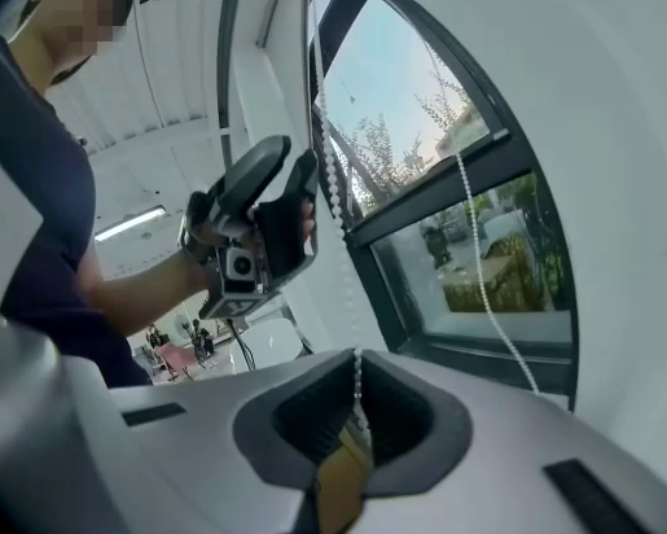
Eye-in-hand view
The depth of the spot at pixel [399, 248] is 98.4 cm.
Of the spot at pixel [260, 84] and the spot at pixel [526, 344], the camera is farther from the spot at pixel [260, 84].
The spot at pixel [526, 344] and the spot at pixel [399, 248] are 71.3 cm apart.
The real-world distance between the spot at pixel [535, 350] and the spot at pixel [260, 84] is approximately 171.7 cm.
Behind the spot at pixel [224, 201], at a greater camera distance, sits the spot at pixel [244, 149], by 151.3 cm.
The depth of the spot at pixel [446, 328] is 85.3 cm.
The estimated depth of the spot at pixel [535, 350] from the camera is 40.4 cm.
